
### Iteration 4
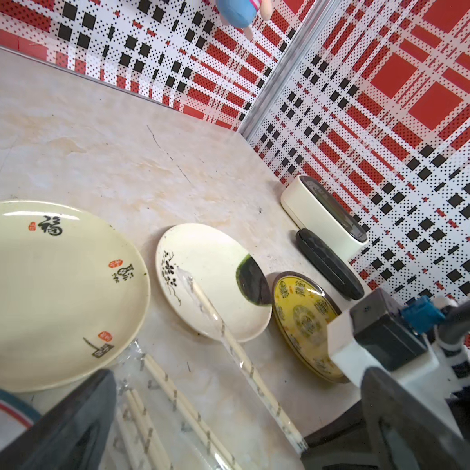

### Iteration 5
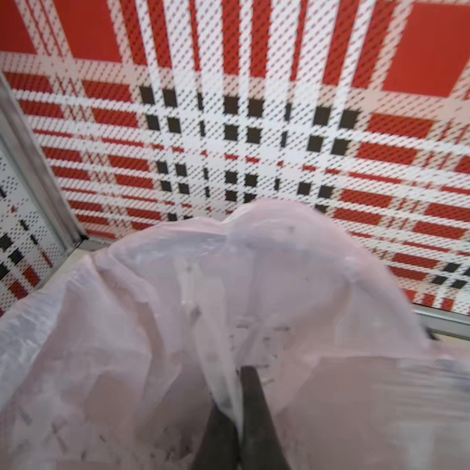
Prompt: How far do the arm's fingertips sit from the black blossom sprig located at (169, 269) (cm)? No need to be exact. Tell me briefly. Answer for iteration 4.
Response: Looks like 20cm.


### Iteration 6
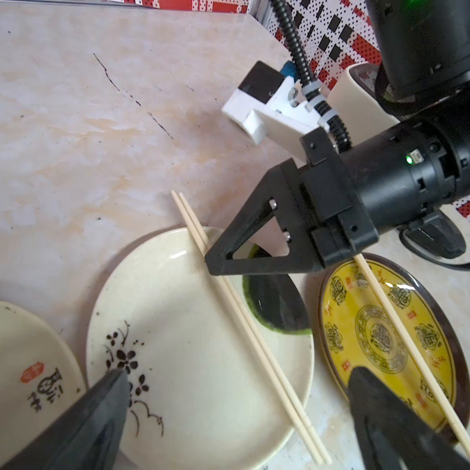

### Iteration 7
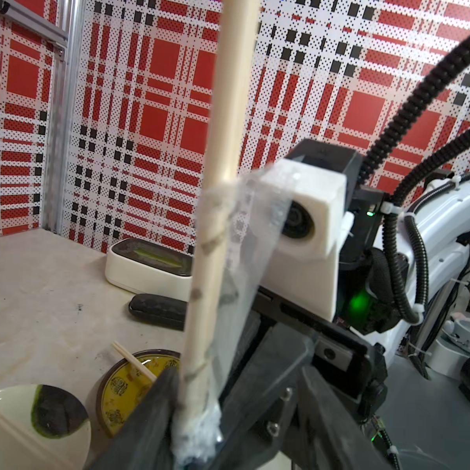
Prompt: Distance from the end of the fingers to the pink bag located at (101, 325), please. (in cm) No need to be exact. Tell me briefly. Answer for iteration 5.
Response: 9cm from the fingertips.

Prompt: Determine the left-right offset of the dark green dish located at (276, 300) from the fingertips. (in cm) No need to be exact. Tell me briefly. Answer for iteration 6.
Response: Close to 3cm to the right.

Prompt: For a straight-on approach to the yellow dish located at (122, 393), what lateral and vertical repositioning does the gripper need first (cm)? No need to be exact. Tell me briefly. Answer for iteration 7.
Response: Move 15cm to the left and 24cm down to align with the yellow dish located at (122, 393).

